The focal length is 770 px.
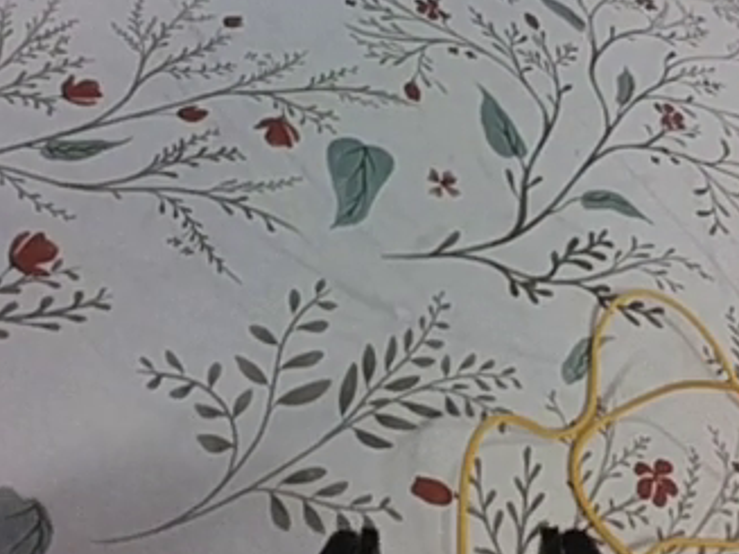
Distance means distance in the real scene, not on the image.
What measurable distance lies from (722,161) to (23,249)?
0.827 feet

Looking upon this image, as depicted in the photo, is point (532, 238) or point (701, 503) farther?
point (532, 238)

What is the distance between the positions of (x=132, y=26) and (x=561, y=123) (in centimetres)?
14.7

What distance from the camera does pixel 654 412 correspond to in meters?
0.198

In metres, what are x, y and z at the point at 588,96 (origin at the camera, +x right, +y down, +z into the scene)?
(0.082, -0.067, 0.274)

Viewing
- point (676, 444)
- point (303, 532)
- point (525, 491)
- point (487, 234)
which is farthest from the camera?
point (487, 234)

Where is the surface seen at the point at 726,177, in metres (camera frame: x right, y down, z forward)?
(0.139, -0.037, 0.277)

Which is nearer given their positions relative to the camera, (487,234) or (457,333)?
(457,333)

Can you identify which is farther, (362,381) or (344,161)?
(344,161)

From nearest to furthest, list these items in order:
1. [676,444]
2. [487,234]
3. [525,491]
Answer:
[525,491]
[676,444]
[487,234]

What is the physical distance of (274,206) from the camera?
0.639 ft

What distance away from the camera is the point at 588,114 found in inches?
10.55

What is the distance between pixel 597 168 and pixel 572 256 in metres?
0.045

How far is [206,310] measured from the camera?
172 millimetres

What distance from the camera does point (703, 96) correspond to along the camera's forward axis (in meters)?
0.309

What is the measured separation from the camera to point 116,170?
0.184 meters

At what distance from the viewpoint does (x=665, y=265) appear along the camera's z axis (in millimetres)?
234

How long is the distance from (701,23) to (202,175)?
285 mm

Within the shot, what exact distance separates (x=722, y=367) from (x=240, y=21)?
0.604ft

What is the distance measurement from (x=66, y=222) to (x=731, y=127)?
266 mm

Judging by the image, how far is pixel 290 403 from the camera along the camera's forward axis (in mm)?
166

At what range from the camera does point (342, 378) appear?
17.4cm

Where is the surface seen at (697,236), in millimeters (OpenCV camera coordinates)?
(113, -12, 249)
